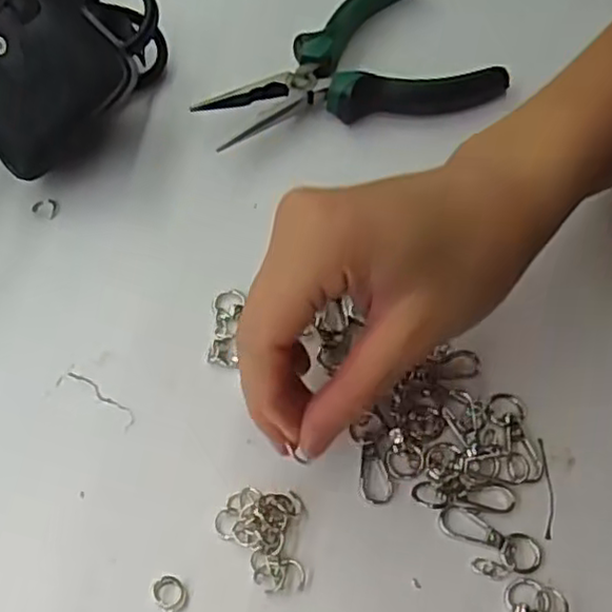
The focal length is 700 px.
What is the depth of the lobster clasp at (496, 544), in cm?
27.3
